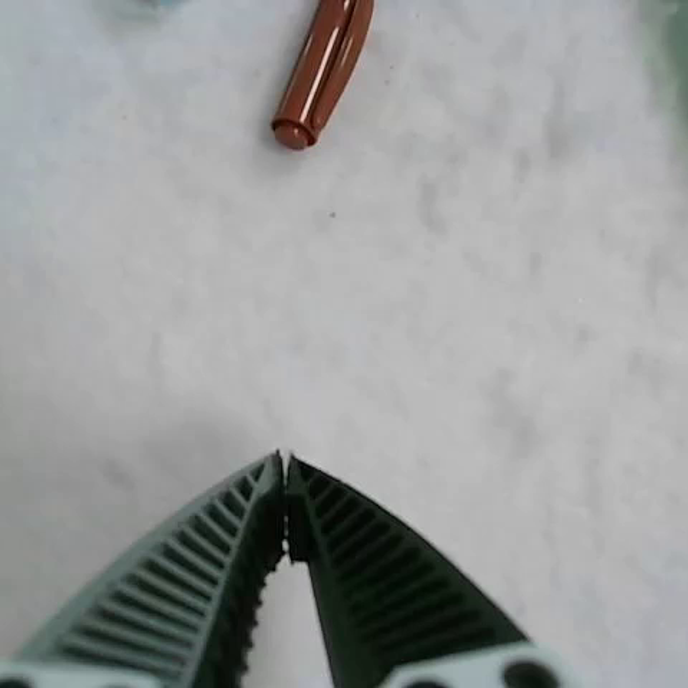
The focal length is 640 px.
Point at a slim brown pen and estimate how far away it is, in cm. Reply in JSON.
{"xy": [321, 72], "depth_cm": 15.3}
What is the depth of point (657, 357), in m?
0.14
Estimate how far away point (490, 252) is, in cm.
15.0
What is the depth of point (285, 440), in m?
0.14
